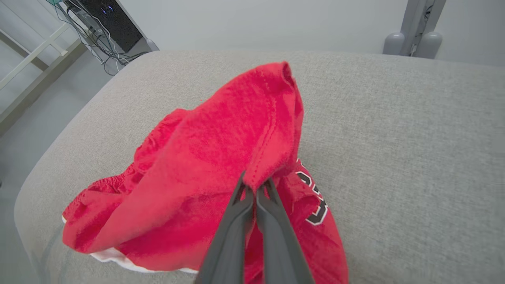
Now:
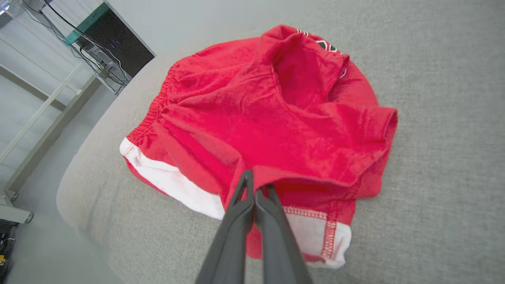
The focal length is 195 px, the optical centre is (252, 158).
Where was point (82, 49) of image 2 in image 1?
[69, 9]
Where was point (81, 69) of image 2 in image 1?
[67, 28]
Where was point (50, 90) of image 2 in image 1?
[31, 46]
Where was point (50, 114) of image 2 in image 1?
[30, 73]
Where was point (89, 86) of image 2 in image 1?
[75, 49]
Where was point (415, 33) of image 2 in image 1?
[415, 179]
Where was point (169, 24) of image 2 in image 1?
[165, 9]
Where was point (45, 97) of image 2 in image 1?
[25, 53]
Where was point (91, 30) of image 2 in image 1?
out of view
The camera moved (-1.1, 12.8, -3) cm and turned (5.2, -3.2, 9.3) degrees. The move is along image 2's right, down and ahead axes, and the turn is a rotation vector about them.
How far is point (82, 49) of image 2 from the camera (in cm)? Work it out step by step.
Same point in image 1: (69, 9)
Lens distortion: too large to triangulate
Depth ≈ 123.0 cm
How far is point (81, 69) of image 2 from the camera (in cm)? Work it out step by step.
Same point in image 1: (67, 28)
Lens distortion: too large to triangulate
Depth ≈ 175.1 cm
